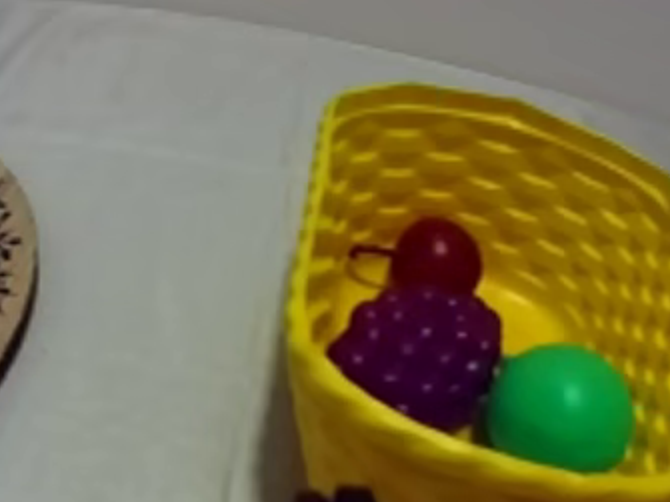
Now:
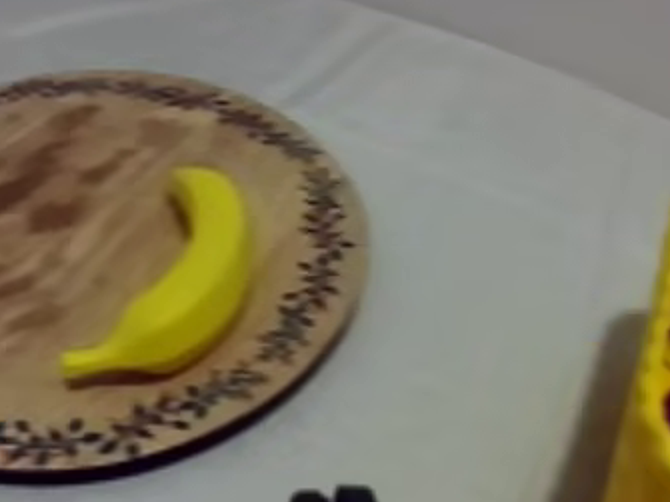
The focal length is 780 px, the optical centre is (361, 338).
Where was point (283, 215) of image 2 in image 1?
out of view
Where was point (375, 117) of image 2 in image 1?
[36, 106]
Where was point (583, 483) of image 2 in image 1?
[291, 420]
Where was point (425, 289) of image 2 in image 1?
[100, 266]
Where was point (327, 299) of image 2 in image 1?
[1, 301]
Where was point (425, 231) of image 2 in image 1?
[94, 208]
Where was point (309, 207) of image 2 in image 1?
out of view
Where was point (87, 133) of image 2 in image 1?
out of view
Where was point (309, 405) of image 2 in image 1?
[3, 410]
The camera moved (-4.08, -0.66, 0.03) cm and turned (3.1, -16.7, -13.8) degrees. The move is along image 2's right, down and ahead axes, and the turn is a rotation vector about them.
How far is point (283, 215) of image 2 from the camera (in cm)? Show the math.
Match in image 1: out of view, so can't triangulate
Estimated depth ≈ 39.9 cm
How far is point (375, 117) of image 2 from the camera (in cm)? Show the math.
Match in image 1: (36, 106)
Lens distortion: too large to triangulate
Estimated depth ≈ 49.9 cm
